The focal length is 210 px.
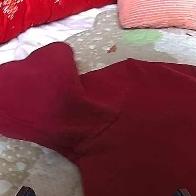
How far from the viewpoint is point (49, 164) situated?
180 mm

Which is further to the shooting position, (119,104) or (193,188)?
(119,104)

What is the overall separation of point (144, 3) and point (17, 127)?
0.377 meters

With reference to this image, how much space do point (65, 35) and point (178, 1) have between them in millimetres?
267

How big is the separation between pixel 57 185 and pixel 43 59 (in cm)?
15.2

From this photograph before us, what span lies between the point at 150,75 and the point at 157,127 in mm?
98

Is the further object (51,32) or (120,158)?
(51,32)

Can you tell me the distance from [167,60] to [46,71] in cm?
21.4

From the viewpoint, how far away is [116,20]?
1.616 ft

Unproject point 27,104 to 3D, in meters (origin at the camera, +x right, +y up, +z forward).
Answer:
(-0.078, -0.006, 0.221)

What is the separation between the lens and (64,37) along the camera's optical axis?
16.30 inches

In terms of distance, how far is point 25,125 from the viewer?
0.654 ft

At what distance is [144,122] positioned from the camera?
205mm

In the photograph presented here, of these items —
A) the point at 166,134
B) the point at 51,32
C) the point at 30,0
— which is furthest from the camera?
the point at 51,32

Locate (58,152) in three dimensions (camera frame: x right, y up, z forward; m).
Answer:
(-0.036, -0.048, 0.183)

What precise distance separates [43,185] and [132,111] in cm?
11.7

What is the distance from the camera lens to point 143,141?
0.605ft

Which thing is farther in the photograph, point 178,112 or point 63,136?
point 178,112

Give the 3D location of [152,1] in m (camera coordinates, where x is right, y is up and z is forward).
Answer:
(0.116, 0.221, 0.421)

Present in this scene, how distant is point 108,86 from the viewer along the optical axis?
25.8 centimetres

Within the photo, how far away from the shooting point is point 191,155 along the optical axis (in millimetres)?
172

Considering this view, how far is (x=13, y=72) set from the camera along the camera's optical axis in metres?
0.276

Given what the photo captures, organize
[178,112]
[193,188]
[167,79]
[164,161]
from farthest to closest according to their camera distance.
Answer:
[167,79] > [178,112] > [164,161] > [193,188]
